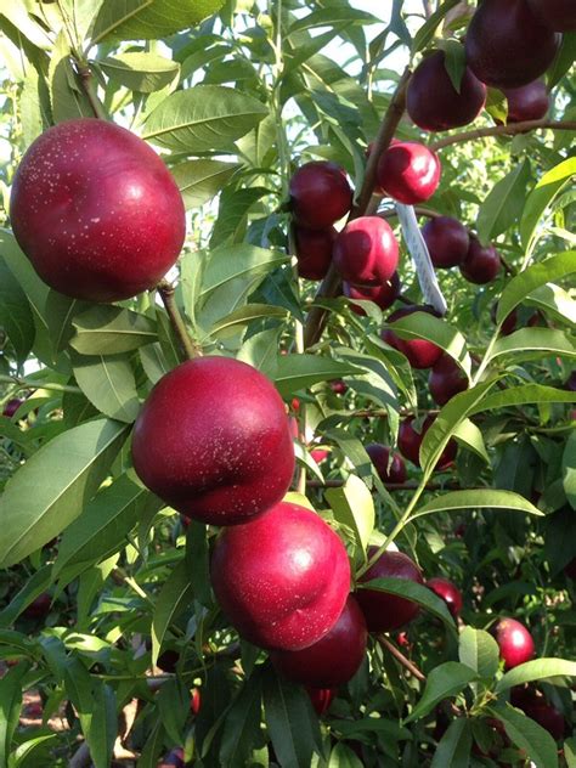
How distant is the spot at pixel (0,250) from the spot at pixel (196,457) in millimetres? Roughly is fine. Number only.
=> 160
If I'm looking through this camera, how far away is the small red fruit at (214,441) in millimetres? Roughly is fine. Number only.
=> 562
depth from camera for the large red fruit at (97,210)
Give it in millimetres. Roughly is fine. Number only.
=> 534
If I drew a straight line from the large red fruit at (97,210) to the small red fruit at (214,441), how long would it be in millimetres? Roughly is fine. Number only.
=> 113
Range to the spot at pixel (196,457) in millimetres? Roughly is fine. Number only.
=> 559
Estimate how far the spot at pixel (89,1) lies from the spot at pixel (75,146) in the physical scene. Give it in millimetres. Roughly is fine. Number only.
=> 79
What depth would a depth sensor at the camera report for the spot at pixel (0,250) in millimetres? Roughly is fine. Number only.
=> 632
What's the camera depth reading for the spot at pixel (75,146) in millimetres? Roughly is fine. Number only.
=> 532
